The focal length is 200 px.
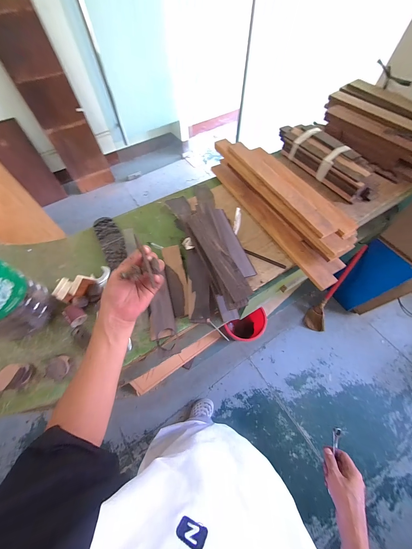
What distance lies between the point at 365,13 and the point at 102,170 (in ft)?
7.567

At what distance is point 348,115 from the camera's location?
32.54 inches

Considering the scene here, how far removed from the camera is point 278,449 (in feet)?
3.921

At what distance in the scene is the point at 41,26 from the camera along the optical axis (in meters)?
1.526

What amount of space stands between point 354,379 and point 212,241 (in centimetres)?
151.3

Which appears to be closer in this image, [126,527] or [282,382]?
[126,527]

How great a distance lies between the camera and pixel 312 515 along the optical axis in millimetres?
1060

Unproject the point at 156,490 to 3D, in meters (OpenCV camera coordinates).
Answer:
(-0.053, 0.230, 0.217)

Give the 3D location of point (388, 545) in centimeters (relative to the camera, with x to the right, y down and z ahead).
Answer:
(91.4, 136.2, 102.5)

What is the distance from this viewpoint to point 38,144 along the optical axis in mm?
1887

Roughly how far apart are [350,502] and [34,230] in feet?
5.423

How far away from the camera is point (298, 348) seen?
146.7cm

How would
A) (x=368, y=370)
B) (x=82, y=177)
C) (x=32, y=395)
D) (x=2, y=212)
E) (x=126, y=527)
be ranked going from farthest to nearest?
(x=82, y=177) > (x=368, y=370) > (x=2, y=212) > (x=32, y=395) > (x=126, y=527)

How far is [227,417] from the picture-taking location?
4.186 feet

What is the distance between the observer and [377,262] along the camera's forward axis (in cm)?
126.8

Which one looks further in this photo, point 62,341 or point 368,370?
point 368,370

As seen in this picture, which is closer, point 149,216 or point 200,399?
point 149,216

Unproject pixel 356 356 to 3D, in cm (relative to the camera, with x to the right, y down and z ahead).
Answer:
(106.4, 57.5, 143.9)

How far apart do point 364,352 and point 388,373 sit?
18.5 cm

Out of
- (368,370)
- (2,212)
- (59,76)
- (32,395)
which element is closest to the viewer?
(32,395)

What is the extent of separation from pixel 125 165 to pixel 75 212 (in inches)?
30.35

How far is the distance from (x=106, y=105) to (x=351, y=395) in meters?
2.971

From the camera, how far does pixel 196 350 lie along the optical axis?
54.78 inches
